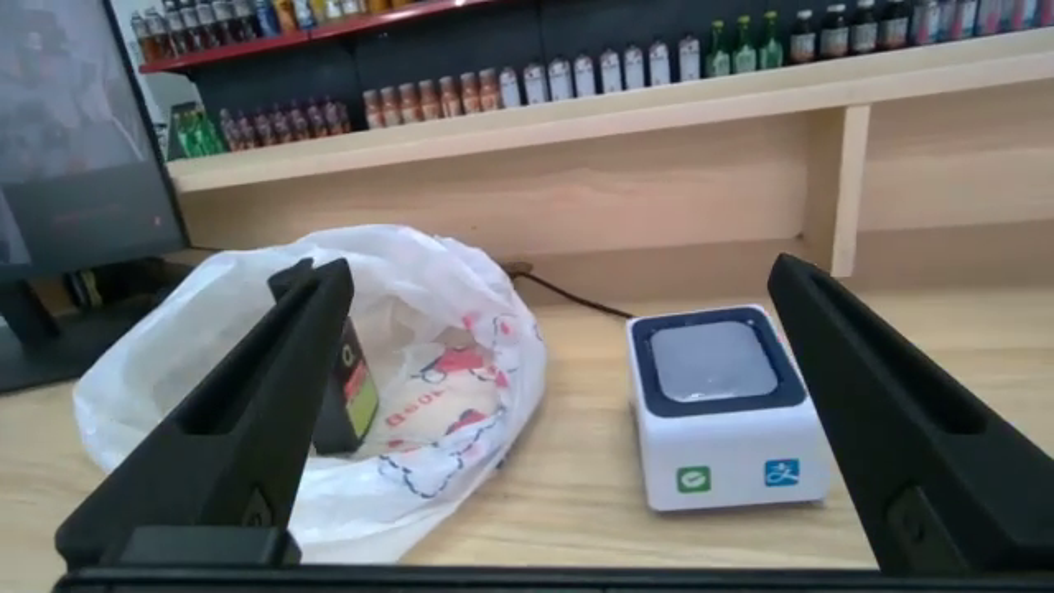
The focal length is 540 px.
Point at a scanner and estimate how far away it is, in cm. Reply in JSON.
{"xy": [723, 404], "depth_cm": 29.4}
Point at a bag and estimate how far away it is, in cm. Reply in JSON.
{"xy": [447, 397], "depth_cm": 44.5}
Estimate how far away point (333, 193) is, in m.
0.686
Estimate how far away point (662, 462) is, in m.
0.291
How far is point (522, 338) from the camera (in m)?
0.429
